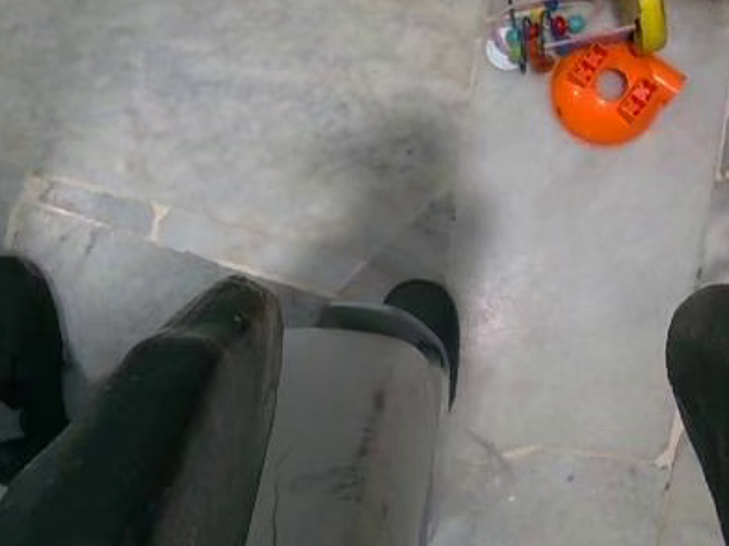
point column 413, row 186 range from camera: 64.1 cm
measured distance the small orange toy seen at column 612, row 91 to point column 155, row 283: 41.8 cm
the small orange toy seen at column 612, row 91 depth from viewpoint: 60.8 cm
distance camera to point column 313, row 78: 64.8 cm
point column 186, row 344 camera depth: 7.6 cm
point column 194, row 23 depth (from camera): 65.8 cm
